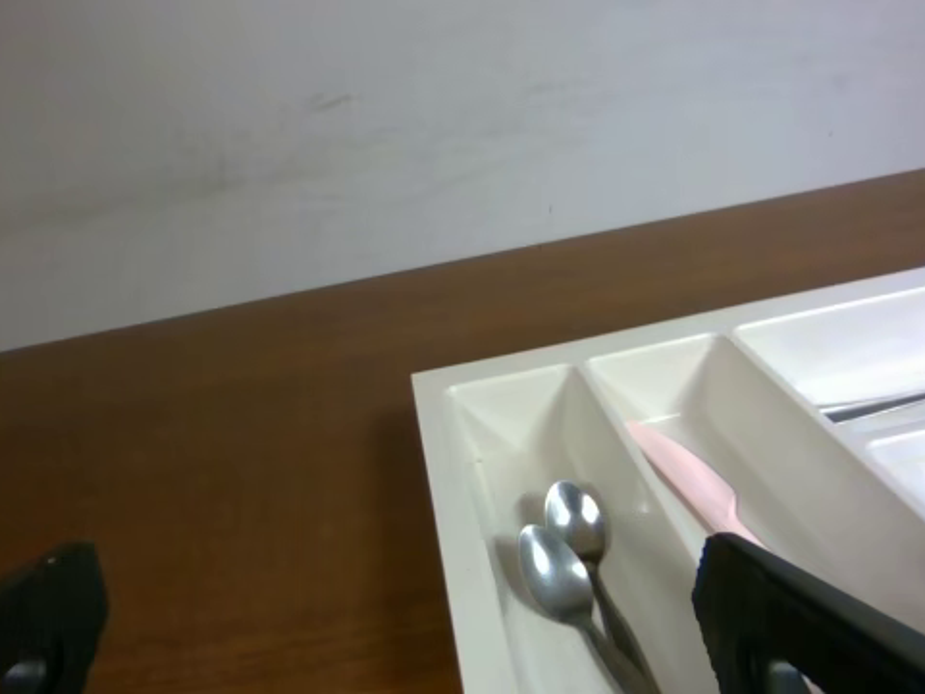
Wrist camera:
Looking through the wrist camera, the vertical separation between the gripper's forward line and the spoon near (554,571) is 13.1 cm down.
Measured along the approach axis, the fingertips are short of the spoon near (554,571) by 12.7 cm.
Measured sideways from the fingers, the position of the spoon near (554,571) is 6.4 cm right.
